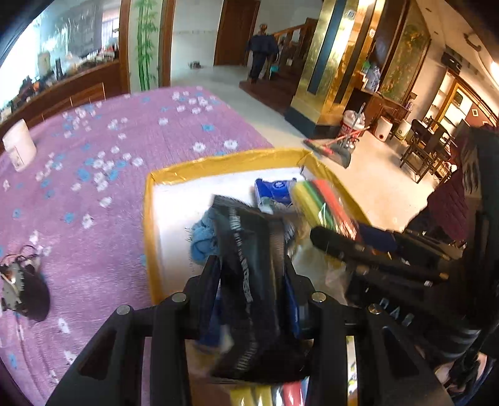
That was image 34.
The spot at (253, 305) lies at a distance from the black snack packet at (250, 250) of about 3.0 cm.
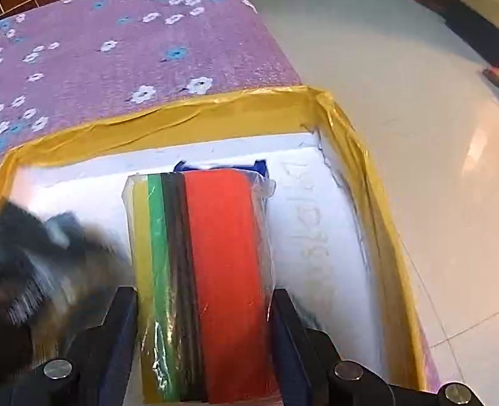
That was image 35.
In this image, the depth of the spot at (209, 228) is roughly 12.7 cm.
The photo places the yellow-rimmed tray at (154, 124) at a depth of 23.2 cm.
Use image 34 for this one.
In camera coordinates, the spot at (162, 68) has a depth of 82.9 cm.
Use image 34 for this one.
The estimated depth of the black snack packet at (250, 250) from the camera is 10.3 cm.
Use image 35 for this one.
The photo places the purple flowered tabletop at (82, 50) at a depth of 40.8 cm.
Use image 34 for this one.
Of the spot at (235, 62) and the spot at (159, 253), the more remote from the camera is the spot at (235, 62).
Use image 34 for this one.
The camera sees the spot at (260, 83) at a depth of 259.8 cm.
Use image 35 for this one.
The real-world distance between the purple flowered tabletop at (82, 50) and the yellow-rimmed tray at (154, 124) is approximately 26.6 cm.
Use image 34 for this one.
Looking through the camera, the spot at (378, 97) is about 178.6 cm away.
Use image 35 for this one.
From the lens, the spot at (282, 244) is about 20.1 cm away.
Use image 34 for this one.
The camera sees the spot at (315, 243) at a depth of 14.3 cm.
